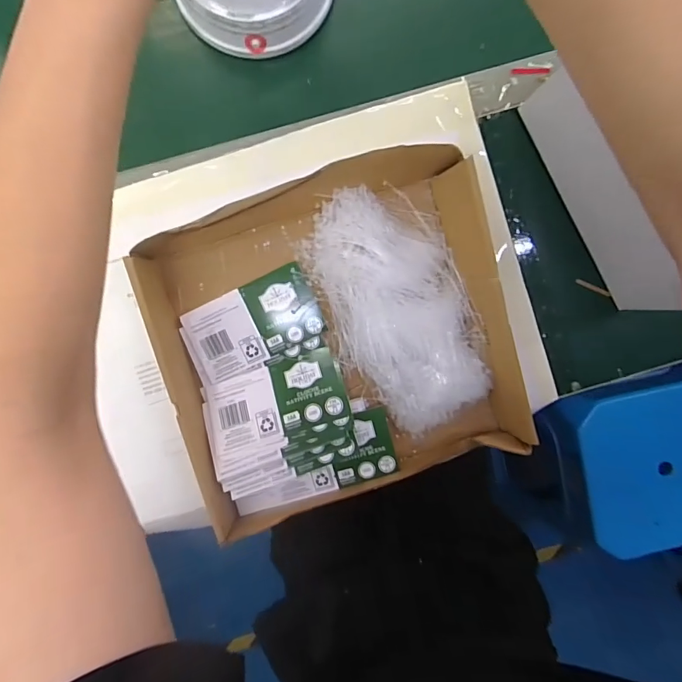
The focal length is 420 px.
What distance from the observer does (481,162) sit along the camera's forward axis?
0.422m

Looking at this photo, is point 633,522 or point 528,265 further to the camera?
point 633,522

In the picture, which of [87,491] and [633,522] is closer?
[87,491]

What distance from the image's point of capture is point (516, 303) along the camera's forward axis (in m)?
0.447

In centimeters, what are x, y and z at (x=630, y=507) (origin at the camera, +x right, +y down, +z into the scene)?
(45.5, 26.2, 66.2)

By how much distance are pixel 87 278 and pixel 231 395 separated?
21.6cm

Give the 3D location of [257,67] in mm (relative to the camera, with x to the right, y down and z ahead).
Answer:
(-87, -285, 438)

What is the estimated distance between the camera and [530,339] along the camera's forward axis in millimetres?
447

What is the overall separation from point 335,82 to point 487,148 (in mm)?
187

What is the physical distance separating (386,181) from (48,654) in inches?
15.32

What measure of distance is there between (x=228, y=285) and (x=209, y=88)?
20.1cm

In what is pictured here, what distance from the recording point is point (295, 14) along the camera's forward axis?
0.381 meters

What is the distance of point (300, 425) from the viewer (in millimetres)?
391

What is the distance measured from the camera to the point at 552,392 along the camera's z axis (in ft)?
1.455

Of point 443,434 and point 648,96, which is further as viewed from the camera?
point 443,434

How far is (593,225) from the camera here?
1.367ft

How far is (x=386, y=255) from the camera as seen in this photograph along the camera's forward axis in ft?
1.274

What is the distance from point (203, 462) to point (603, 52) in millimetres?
404

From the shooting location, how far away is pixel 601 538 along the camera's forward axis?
70.6cm

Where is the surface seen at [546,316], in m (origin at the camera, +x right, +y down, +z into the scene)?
(0.212, -0.025, 0.434)

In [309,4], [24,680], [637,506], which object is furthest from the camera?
[637,506]

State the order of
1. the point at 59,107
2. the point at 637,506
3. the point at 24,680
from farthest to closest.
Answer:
the point at 637,506 > the point at 59,107 > the point at 24,680

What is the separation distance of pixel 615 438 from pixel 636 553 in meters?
0.184
